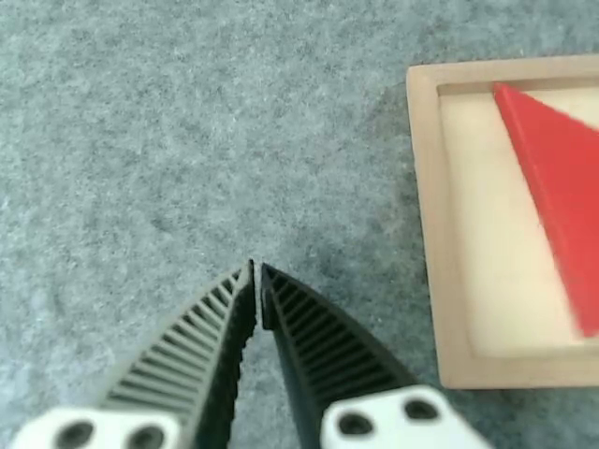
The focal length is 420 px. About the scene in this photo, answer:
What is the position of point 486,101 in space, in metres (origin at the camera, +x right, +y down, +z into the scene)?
(0.072, -0.047, 0.162)

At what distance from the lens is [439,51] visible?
0.178m

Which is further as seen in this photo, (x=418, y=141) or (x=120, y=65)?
(x=120, y=65)

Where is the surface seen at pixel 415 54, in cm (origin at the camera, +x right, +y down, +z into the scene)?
(4.9, -7.2, 17.9)

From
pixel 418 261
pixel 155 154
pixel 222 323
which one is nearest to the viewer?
pixel 222 323

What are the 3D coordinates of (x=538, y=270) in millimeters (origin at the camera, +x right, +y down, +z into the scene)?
(83, 16, 147)

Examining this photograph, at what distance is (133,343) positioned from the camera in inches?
6.17

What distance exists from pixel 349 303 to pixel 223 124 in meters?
0.090

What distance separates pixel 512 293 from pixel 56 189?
181mm

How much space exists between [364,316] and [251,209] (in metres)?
0.060

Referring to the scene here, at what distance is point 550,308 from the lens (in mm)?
145

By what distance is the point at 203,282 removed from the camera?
0.527 ft

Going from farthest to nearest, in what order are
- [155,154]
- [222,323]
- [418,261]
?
[155,154], [418,261], [222,323]

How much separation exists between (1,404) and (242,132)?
13.8 cm

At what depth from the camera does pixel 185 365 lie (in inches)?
3.57

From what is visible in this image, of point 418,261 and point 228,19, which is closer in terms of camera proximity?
point 418,261

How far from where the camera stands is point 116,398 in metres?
0.081

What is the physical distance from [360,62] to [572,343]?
133 mm

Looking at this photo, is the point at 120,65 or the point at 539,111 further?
the point at 120,65

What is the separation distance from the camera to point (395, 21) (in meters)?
0.184

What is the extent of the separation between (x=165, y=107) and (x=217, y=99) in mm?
23

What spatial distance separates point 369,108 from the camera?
17.4 centimetres

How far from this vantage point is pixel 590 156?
150 mm
